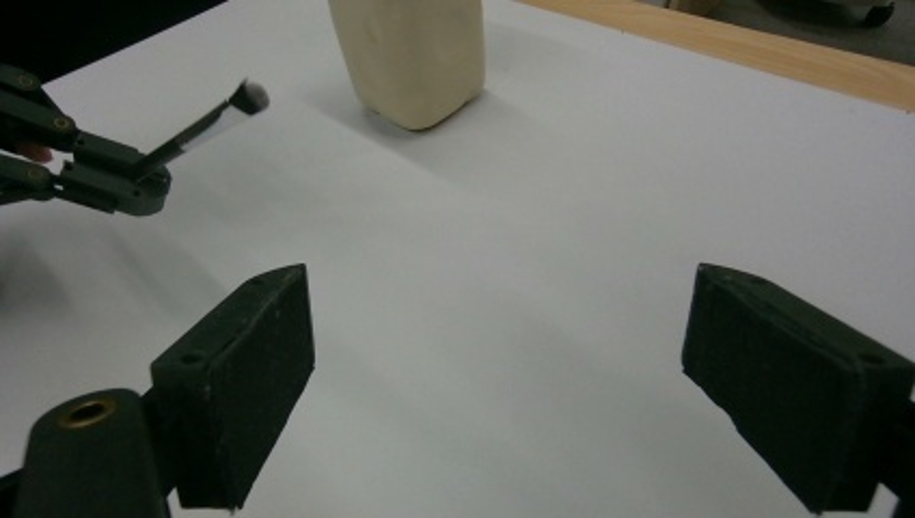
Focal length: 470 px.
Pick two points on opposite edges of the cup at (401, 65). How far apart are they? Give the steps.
True size ~ 9.6 cm
Endpoints: (346, 65), (484, 65)
Apparent size = 484 - 346 = 138 px
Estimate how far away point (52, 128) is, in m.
0.209
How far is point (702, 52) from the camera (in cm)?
39.0
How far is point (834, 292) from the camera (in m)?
0.224
